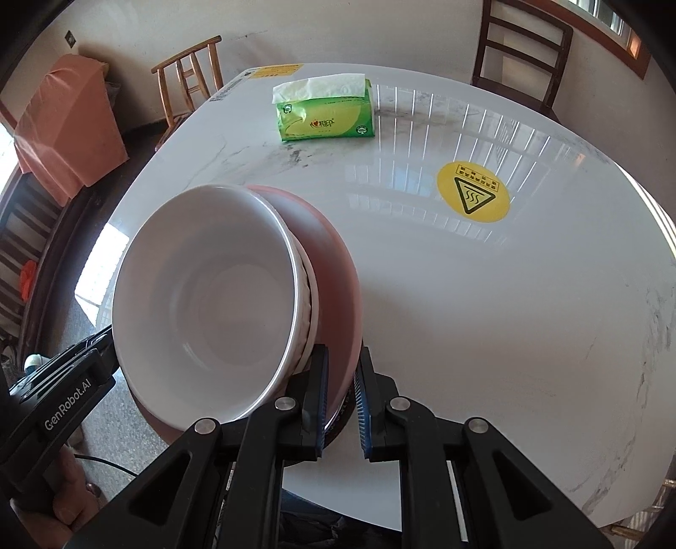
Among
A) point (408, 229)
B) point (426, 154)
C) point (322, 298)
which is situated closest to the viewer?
point (322, 298)

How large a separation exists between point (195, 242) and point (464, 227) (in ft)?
0.84

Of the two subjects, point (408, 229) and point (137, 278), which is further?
point (408, 229)

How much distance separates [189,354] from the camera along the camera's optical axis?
13.9cm

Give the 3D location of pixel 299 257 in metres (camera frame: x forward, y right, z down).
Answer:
(0.108, -0.016, -0.012)

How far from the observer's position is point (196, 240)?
0.14m

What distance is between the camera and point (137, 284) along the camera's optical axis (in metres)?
0.12

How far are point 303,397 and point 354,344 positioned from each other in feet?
0.11

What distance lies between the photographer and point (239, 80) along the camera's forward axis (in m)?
0.47

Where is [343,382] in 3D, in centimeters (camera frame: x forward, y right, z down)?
(10.5, 0.3, 4.0)

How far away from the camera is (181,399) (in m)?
0.11

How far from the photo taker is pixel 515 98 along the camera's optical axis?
0.58 meters

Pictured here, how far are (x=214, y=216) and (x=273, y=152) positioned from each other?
259 mm

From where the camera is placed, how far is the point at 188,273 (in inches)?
5.64

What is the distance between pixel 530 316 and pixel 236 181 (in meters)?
0.40

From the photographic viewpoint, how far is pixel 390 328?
23.1cm

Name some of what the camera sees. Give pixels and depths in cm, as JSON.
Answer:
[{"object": "pink plate", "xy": [333, 270], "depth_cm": 12.0}, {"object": "round yellow heat-warning sticker", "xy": [472, 192], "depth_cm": 27.0}, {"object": "white bowls", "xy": [207, 292], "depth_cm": 15.0}]

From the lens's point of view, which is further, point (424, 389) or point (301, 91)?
point (301, 91)
